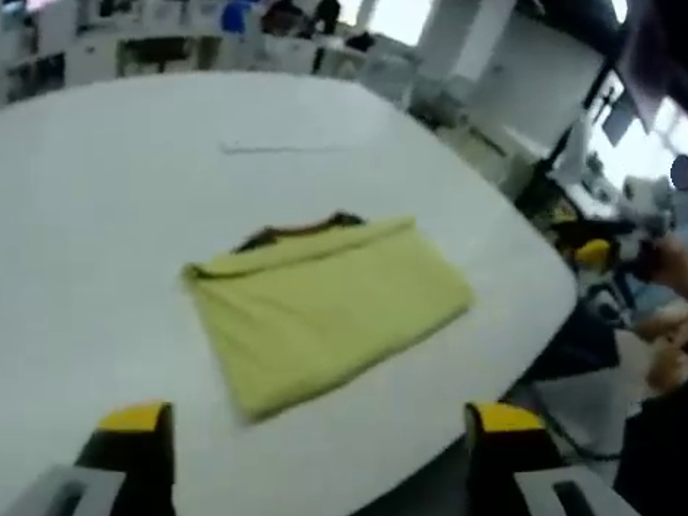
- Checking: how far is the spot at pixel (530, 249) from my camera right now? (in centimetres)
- 67.3 centimetres
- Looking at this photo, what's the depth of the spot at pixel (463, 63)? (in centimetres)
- 345.8 centimetres
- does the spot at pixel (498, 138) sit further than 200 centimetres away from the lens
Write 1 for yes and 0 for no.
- 1
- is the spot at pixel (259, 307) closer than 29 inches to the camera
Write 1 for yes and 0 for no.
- 1
